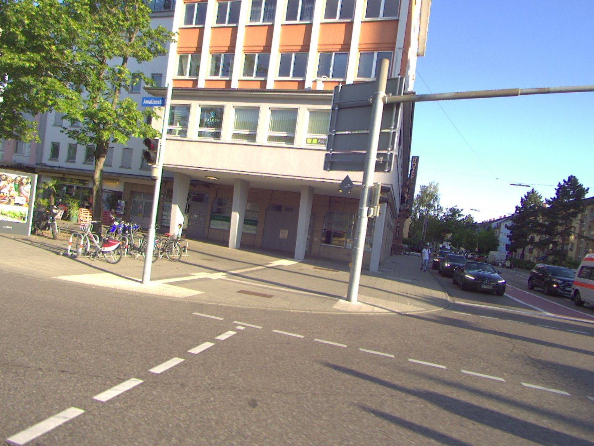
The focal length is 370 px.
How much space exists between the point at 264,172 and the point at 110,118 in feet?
24.8

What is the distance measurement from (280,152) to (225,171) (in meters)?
3.16

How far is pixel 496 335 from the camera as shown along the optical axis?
8044 mm

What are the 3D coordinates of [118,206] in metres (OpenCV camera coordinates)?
(-14.23, -1.27, 28.82)

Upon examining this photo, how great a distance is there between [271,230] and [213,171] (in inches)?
284

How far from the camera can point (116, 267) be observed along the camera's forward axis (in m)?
10.1

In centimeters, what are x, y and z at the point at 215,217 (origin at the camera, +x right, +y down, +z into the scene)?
(-603, -35, 2684)

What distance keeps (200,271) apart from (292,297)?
4.09 metres

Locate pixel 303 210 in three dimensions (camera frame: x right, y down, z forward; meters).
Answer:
(0.31, -0.63, 20.35)

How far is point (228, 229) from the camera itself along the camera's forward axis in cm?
2663

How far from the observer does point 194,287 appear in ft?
29.0

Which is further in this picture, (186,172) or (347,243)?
(347,243)

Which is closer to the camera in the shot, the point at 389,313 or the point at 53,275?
the point at 53,275

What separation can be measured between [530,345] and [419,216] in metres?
69.5

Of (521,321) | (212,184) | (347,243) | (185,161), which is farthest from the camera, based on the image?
(212,184)

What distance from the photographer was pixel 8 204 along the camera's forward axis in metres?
13.5

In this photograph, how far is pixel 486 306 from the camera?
13438mm

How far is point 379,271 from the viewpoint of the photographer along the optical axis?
19.8m

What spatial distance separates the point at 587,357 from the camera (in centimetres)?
701

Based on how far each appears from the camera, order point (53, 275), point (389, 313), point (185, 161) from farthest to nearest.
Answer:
point (185, 161) > point (389, 313) > point (53, 275)

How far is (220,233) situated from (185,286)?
18.1m

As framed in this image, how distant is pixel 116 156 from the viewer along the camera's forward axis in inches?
1170

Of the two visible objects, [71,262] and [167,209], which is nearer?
[71,262]
